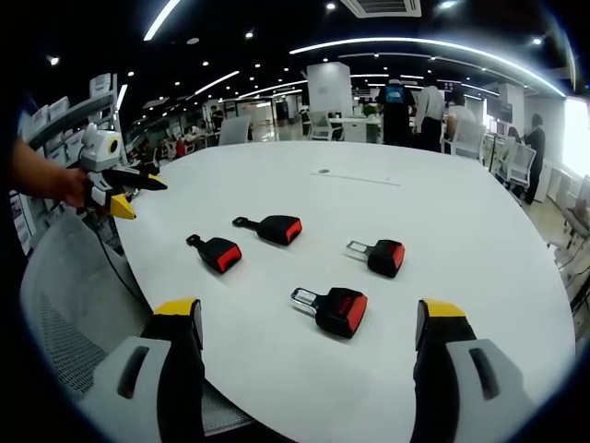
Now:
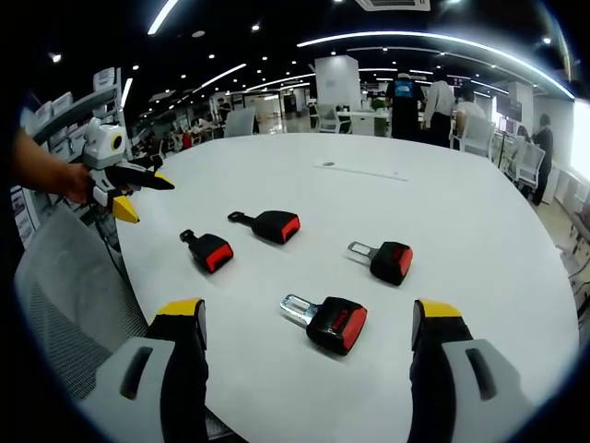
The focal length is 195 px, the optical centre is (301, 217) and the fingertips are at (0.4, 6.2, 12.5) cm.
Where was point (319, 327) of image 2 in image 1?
[326, 313]
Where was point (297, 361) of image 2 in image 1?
[307, 346]
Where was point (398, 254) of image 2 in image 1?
[392, 249]
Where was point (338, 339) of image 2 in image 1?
[344, 321]
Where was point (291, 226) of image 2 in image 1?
[294, 229]
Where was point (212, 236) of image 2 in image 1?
[220, 239]
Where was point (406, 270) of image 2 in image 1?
[399, 264]
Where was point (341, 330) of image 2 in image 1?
[346, 315]
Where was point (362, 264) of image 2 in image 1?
[360, 260]
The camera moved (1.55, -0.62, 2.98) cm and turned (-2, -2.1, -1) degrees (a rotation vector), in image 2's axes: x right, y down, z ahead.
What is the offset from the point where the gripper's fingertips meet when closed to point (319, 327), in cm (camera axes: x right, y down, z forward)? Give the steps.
Match in image 1: (326, 313)
Lens distortion: too large to triangulate
Depth ≈ 15.7 cm
Right of the camera ≈ 1.7 cm
Down from the camera ≈ 9.9 cm
From the fingertips = (right, down, depth) − fingertips = (1.7, 9.9, 15.7) − (0.4, 6.2, 12.5) = (1.3, 3.7, 3.2) cm
Is that point where the fingertips would close? no
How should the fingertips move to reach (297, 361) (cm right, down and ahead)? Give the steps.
Match in image 1: (307, 346)
Lens distortion: too large to triangulate
Depth ≈ 15.0 cm
Right of the camera ≈ -0.4 cm
Down from the camera ≈ 13.7 cm
From the fingertips = (right, down, depth) − fingertips = (-0.4, 13.7, 15.0) − (0.4, 6.2, 12.5) = (-0.8, 7.5, 2.5) cm
Is that point where the fingertips would close? no
